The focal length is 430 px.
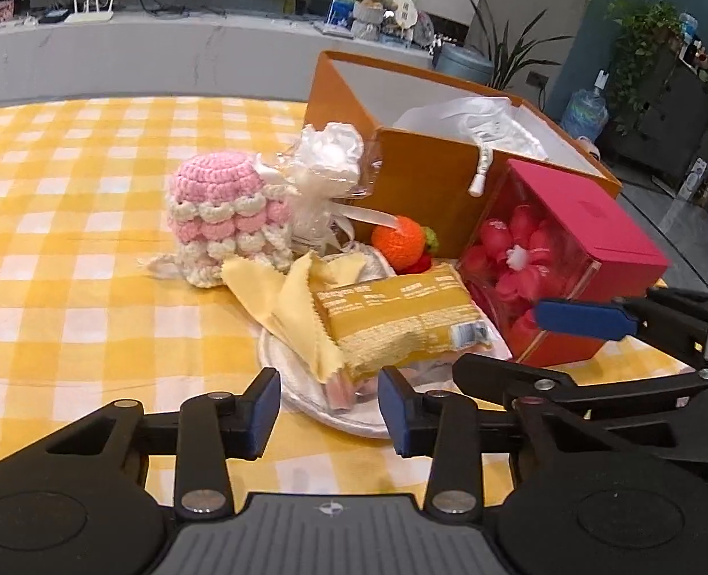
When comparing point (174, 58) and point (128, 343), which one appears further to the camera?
point (174, 58)

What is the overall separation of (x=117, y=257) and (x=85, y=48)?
1.51 meters

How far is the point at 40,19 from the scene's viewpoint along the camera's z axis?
42.89 inches

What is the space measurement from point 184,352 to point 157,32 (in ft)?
5.12

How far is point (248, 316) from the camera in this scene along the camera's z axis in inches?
10.85

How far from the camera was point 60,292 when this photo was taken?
0.24 m

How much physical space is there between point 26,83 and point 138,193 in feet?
5.10

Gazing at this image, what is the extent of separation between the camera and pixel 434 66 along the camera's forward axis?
166.6 cm

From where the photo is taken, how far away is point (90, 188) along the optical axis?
0.32m

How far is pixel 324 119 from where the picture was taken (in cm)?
39.0

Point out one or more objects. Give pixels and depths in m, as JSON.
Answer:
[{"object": "orange box", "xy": [419, 179], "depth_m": 0.313}, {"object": "yellow packet", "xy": [398, 320], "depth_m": 0.252}, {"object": "red box", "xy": [580, 236], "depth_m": 0.241}, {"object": "yellow cloth", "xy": [284, 305], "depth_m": 0.246}, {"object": "yellow checked tablecloth", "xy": [14, 246], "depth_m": 0.253}, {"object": "orange crochet fruit", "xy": [399, 241], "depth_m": 0.309}]

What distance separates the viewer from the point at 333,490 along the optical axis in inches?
8.18

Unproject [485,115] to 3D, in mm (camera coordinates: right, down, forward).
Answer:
(110, -141, 321)

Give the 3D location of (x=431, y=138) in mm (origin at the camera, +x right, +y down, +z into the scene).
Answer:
(56, -107, 290)

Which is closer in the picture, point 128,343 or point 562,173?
point 128,343

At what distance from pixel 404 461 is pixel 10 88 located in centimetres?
188.9

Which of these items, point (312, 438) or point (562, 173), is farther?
point (562, 173)

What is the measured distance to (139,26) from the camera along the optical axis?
121.8cm
